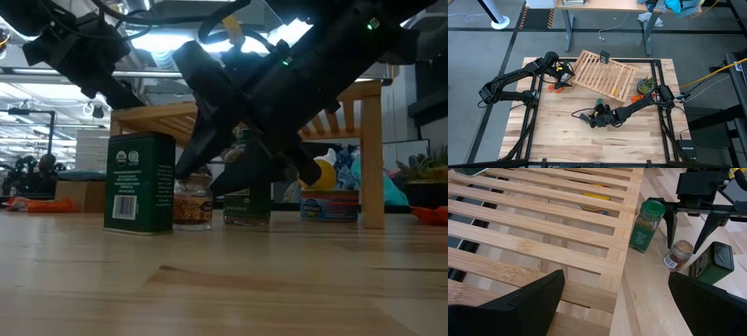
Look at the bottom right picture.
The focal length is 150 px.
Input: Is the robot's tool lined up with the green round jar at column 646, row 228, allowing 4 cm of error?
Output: No.
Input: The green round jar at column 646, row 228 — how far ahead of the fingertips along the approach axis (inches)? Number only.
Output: 7.6
